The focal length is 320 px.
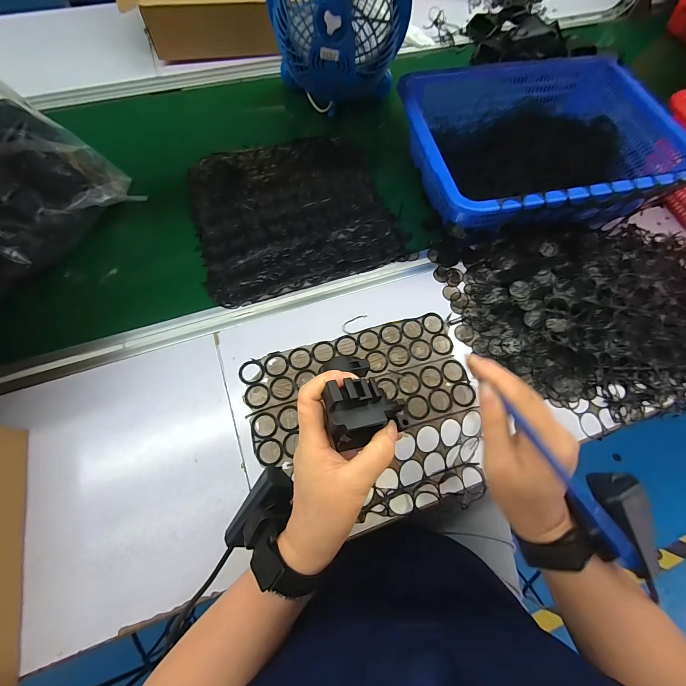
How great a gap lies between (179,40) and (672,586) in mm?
1951

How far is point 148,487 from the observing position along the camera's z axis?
0.372 meters

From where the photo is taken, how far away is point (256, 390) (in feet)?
1.398

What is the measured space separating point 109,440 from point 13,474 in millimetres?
91

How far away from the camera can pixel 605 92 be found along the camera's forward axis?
21.25 inches

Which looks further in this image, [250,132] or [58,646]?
[250,132]

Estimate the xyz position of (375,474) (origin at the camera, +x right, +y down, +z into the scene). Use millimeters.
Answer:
(24, 96, 236)

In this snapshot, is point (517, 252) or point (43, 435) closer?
point (43, 435)

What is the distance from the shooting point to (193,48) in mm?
646

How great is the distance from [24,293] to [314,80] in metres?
0.566

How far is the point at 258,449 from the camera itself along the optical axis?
39.9 centimetres

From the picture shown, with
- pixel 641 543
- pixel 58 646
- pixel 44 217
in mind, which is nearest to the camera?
pixel 641 543

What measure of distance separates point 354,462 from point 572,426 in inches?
14.06

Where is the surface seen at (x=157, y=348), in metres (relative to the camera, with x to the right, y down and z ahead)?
(-0.251, 0.008, 0.438)

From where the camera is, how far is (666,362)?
0.453 metres

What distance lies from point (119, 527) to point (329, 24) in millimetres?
720

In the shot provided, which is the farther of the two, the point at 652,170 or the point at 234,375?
the point at 652,170

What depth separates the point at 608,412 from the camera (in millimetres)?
437

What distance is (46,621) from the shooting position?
0.325 metres

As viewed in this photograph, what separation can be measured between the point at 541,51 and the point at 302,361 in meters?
0.843

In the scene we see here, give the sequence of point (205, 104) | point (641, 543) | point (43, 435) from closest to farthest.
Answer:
1. point (641, 543)
2. point (43, 435)
3. point (205, 104)

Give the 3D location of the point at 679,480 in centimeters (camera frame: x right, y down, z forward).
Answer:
(116.6, 47.5, 112.3)

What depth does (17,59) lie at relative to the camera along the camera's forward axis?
1.771 feet
